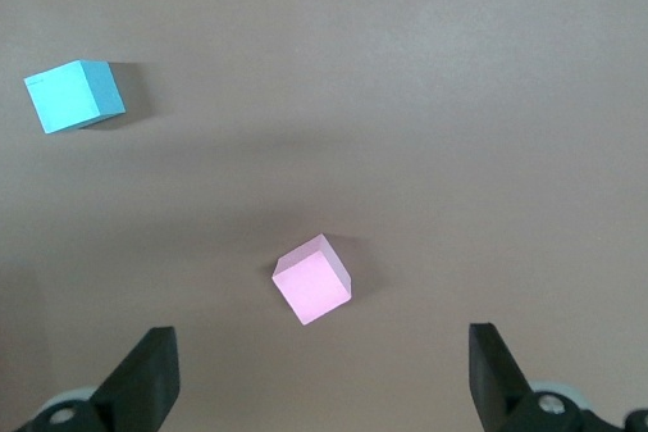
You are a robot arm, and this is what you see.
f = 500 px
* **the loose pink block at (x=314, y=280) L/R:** left
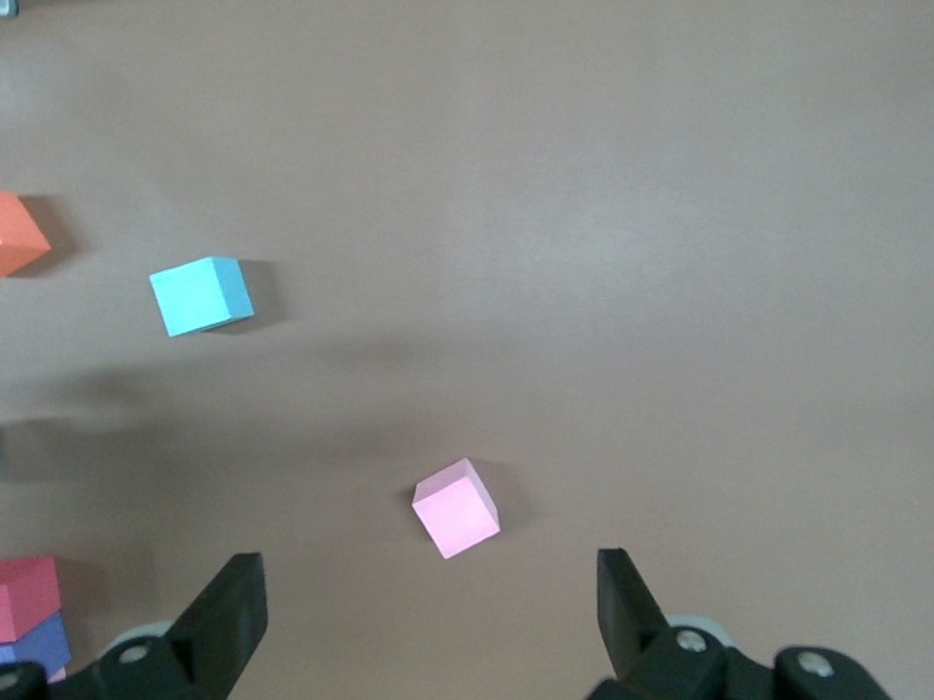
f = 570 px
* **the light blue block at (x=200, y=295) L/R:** left
